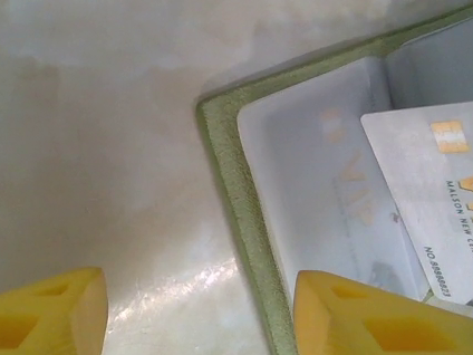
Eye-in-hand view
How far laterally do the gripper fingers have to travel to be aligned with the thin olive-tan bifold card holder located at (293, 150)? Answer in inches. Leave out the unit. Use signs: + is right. 1.2
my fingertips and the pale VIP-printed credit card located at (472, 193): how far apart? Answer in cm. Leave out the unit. 9.3
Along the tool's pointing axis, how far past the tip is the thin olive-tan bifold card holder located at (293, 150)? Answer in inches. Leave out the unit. 2.1
